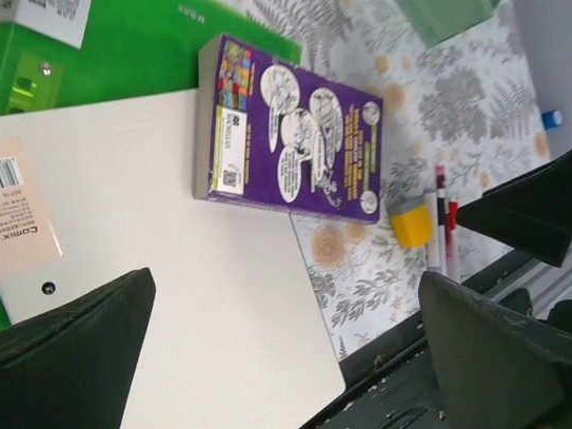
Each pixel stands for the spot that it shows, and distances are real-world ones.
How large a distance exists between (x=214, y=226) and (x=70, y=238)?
111 millimetres

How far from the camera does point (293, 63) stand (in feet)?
1.473

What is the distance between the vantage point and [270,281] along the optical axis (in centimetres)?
39.8

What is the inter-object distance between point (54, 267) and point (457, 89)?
52.7cm

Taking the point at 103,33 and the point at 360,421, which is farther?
the point at 360,421

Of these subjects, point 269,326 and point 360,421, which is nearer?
point 269,326

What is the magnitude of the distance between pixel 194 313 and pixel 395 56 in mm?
380

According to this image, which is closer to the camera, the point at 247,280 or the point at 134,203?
the point at 134,203

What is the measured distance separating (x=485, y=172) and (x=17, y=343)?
0.625m

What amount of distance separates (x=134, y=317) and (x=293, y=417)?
0.307 meters

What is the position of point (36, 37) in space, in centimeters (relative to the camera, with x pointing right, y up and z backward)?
(-17.1, 12.1, -31.3)

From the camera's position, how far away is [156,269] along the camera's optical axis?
33.3 centimetres

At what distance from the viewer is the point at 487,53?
2.135 feet

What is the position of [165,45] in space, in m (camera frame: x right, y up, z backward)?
(-0.098, 0.138, -0.373)

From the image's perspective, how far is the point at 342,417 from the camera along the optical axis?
17.05 inches

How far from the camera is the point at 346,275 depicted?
17.99 inches

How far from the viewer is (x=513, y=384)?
8.6cm

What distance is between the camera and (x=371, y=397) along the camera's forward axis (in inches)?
17.92

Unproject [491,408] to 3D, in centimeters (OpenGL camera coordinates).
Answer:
(4.4, -4.2, -9.5)

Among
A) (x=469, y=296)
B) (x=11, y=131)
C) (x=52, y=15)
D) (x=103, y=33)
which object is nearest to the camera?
(x=469, y=296)

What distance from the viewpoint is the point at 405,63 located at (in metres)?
0.545

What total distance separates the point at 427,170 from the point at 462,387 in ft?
1.519

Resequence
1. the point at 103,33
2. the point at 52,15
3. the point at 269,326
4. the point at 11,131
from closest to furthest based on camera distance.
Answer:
the point at 11,131 → the point at 52,15 → the point at 103,33 → the point at 269,326
